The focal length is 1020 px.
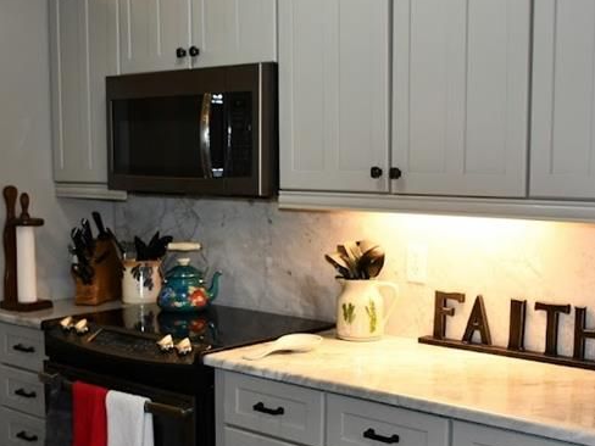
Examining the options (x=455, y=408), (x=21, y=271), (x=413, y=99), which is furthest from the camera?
(x=21, y=271)

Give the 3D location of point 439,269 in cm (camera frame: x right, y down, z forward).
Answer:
(44, 15, 316)

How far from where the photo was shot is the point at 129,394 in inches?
119

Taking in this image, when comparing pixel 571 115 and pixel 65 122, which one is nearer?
pixel 571 115

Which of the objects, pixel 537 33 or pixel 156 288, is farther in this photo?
pixel 156 288

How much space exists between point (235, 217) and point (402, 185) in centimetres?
108

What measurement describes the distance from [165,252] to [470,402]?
175 centimetres

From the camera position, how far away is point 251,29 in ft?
10.4

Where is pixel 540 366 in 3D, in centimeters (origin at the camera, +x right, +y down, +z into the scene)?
(67, 40, 281)

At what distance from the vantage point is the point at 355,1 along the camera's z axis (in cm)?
289

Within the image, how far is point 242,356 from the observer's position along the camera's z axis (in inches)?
113

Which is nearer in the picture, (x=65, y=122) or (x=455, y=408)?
(x=455, y=408)

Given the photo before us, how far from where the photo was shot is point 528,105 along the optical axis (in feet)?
8.39

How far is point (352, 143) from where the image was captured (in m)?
2.93

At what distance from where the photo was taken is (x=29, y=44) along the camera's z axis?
12.7 ft

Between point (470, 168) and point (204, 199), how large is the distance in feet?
4.70

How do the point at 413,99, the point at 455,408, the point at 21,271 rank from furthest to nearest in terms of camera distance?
the point at 21,271, the point at 413,99, the point at 455,408

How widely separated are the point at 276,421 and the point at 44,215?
5.24 feet

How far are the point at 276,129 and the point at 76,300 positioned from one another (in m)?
1.23

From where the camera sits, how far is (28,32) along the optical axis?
3870 millimetres

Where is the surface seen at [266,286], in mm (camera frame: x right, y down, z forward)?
(-114, 233, 3677)

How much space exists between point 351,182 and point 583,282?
27.6 inches

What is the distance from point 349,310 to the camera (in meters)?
3.15
